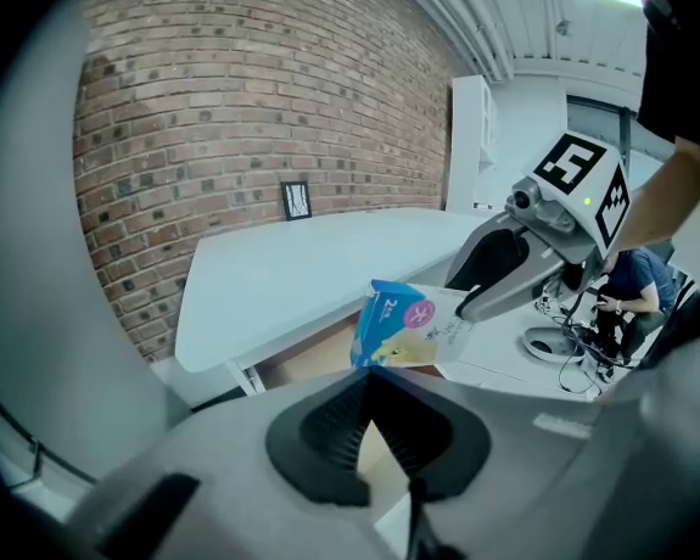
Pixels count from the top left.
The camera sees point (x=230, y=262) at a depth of 0.332 m.
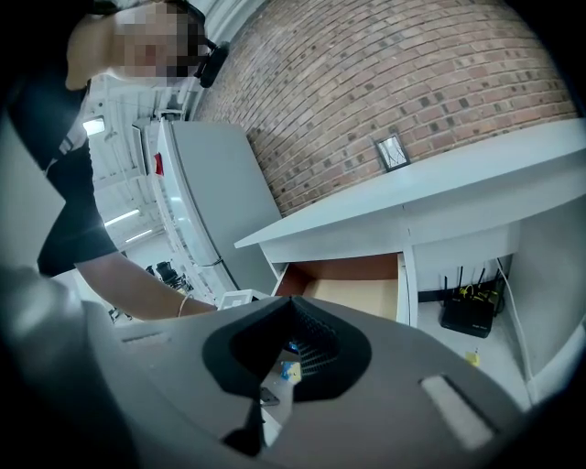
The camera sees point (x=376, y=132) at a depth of 0.496 m.
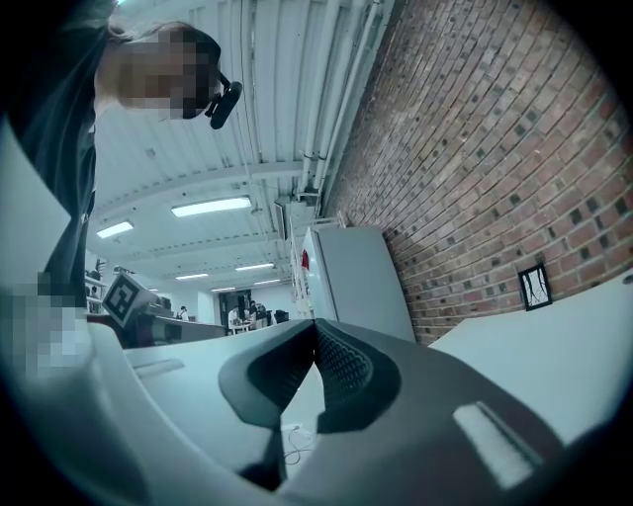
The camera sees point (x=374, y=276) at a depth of 0.934 m.
